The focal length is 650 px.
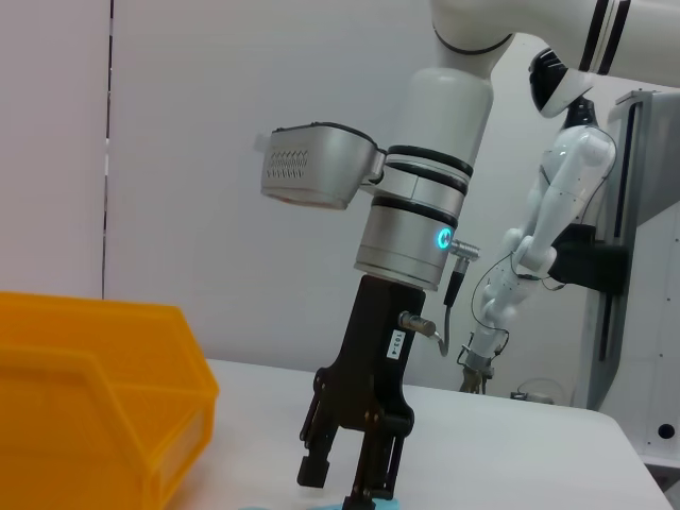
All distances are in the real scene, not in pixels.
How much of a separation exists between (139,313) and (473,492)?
10.90 inches

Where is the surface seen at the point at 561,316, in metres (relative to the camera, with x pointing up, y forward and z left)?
(-0.195, 2.170, -0.761)

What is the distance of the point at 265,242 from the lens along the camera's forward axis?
2.568ft

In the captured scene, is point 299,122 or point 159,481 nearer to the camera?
point 159,481

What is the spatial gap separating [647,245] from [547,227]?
0.986 feet

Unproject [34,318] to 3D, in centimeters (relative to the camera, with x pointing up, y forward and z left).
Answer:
(-4.4, 47.9, 21.8)

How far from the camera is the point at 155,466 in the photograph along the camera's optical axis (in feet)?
1.17

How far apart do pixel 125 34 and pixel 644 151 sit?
4.927 feet

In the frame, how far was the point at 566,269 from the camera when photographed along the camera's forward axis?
6.149 feet

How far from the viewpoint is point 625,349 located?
6.074 feet

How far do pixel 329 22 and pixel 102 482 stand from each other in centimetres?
56.2

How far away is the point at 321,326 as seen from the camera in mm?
782

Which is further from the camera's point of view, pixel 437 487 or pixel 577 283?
pixel 577 283

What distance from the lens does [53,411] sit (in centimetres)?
35.3

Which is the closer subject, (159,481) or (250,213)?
(159,481)

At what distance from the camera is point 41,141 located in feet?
2.21

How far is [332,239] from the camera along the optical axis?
77.1 centimetres

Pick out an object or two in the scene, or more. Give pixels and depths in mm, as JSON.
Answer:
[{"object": "yellow trash can", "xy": [97, 394], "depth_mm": 346}]
